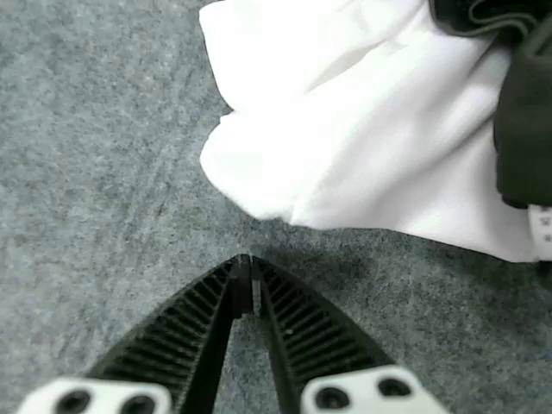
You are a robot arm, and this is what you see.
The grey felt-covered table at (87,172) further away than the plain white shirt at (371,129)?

Yes.

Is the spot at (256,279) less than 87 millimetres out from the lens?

No.

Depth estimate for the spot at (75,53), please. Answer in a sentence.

The depth of the spot at (75,53) is 152 millimetres.

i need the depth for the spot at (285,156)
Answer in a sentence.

Measured from the camera, the spot at (285,156) is 128 millimetres away.

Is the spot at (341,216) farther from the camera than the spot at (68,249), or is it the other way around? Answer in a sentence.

Between the spot at (68,249) and the spot at (341,216), the one that lies farther from the camera is the spot at (68,249).

